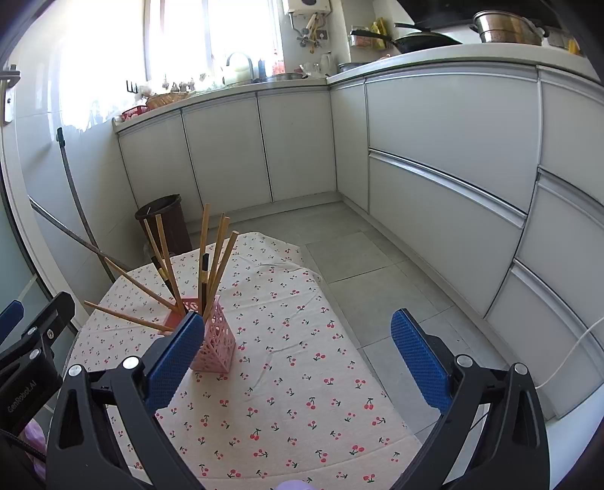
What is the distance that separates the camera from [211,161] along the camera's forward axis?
3.716ft

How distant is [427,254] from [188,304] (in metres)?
0.743

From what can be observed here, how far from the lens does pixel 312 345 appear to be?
34.5cm

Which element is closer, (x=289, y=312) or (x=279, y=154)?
(x=289, y=312)

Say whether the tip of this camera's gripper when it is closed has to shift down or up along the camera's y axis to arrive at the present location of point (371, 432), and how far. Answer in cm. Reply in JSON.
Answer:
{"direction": "down", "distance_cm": 19.2}

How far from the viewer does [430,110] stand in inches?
19.95

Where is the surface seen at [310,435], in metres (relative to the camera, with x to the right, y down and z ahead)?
(0.016, 0.233, 0.222)

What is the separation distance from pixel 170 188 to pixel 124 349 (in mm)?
1030

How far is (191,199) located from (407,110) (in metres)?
1.150

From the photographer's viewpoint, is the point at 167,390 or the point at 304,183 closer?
the point at 167,390

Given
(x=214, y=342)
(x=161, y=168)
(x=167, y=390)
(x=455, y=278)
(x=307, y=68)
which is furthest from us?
(x=307, y=68)

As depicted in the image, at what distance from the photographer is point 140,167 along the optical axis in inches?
40.11

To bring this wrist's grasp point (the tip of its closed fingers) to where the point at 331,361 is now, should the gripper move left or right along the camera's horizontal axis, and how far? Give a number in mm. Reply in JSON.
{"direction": "right", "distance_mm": 48}

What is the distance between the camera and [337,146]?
4.013ft

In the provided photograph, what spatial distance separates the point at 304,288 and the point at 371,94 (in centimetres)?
80.8

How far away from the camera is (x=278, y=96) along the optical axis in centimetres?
104.2

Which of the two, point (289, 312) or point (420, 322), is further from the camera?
point (420, 322)

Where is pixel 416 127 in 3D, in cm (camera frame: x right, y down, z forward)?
(37.6, -38.5, 59.5)

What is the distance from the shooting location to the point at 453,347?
530mm

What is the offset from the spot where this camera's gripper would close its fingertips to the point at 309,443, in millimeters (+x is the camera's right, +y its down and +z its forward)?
(13, 203, 83)

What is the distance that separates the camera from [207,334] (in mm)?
263

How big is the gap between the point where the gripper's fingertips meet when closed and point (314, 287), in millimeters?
337

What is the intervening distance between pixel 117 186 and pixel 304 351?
1207mm

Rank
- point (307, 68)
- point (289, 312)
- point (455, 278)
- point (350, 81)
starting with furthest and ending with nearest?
1. point (307, 68)
2. point (350, 81)
3. point (455, 278)
4. point (289, 312)

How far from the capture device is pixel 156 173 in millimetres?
1069

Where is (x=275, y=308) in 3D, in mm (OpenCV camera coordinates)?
(-43, 111, 423)

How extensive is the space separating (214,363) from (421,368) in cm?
30.5
